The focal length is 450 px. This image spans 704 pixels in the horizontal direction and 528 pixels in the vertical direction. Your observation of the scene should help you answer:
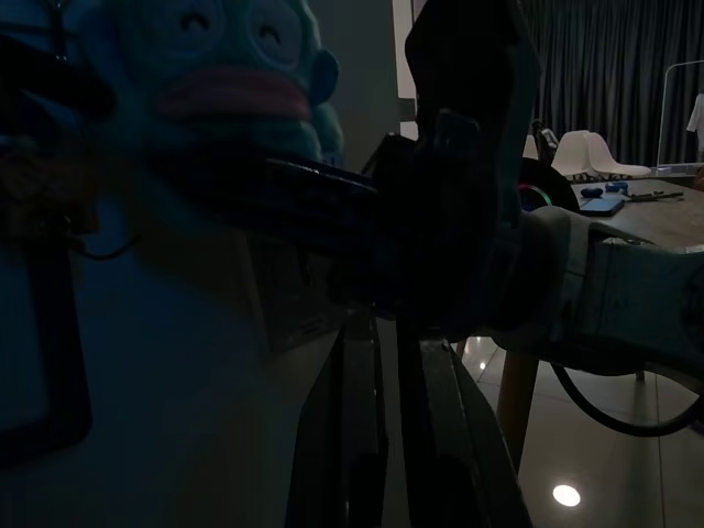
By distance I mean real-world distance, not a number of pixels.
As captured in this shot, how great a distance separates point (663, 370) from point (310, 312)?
0.164 m

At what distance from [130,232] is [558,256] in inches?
6.01

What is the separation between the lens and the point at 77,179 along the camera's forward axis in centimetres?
13.8

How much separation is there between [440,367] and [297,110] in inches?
4.04

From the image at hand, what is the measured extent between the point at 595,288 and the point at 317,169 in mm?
111

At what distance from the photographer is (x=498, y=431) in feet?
0.236

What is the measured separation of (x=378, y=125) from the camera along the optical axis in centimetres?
30.4

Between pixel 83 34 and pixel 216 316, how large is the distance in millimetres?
114

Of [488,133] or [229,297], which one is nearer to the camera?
[488,133]

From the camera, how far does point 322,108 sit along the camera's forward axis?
159mm

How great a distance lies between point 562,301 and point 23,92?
0.180m

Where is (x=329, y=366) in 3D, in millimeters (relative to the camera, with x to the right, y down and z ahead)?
(-5, 22, 87)

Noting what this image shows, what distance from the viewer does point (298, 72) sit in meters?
0.153

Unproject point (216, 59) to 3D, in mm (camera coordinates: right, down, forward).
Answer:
(-43, -59, 138)

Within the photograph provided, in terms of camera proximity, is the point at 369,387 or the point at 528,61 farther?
the point at 528,61

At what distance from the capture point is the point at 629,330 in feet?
0.542

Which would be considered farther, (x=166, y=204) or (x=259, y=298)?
(x=259, y=298)

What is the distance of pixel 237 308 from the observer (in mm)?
210

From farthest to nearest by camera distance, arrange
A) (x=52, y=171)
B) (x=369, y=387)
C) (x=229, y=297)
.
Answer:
(x=229, y=297), (x=52, y=171), (x=369, y=387)

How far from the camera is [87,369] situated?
15.2cm

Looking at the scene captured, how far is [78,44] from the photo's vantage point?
132mm

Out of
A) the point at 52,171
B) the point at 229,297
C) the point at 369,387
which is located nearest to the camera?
the point at 369,387

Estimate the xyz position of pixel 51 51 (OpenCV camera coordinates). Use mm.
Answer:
(-88, -58, 131)
